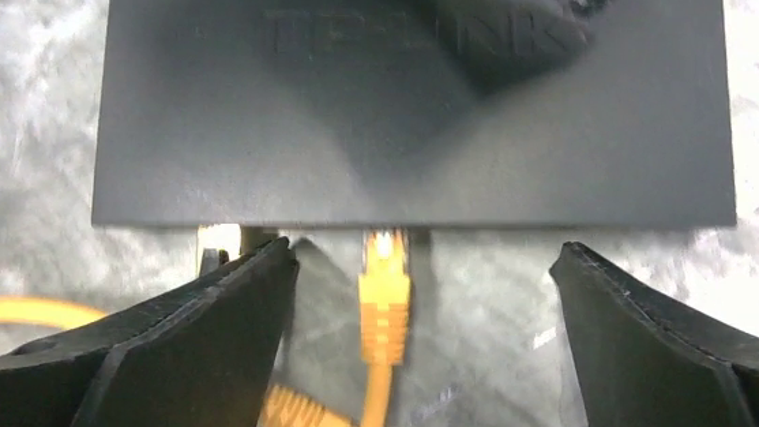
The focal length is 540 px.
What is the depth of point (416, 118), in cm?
13.3
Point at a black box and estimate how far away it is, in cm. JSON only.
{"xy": [187, 96], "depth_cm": 13.4}
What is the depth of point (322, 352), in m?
0.15
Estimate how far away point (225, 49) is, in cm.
13.5
